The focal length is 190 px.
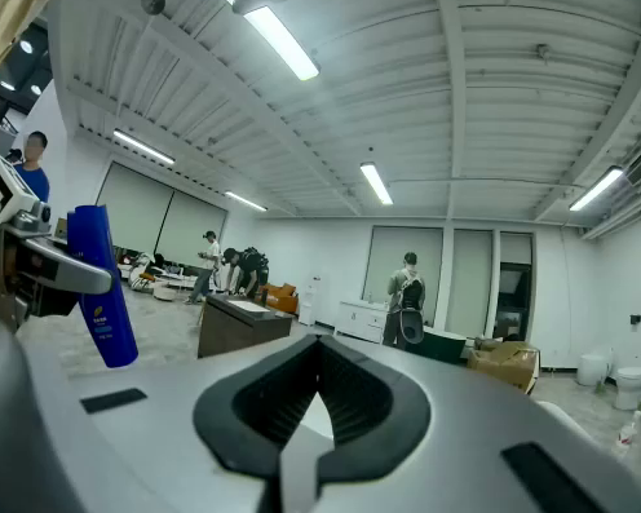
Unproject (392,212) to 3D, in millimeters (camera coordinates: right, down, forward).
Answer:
(1498, -908, 3867)

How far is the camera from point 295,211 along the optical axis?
5.06m

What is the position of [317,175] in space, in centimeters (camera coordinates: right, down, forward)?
(-4.9, -121.4, 276.1)

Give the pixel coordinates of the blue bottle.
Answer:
[109,328]

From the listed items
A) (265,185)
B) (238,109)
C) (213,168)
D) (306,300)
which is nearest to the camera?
(238,109)

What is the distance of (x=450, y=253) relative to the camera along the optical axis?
3335 millimetres

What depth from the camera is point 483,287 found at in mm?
3003

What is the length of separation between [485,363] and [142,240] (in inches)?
276.40

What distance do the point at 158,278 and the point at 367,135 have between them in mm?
4998

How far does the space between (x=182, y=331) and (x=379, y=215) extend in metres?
4.09

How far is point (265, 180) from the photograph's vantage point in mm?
3758

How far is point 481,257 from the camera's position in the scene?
309.5cm

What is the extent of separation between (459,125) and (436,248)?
2.68m

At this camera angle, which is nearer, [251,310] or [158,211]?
[251,310]

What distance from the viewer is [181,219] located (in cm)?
459.8

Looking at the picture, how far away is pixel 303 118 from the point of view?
1922 millimetres

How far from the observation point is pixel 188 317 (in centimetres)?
290.0

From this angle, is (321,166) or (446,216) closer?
(321,166)
